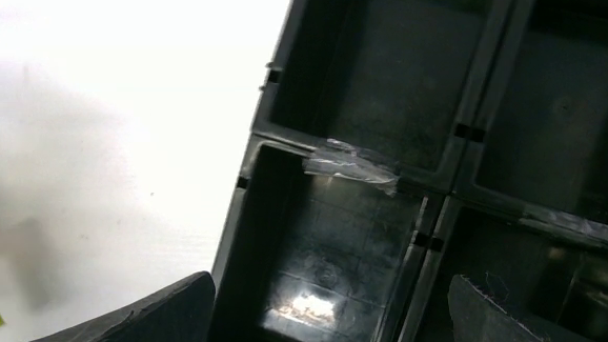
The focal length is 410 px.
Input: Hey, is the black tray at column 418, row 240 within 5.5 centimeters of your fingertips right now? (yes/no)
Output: no
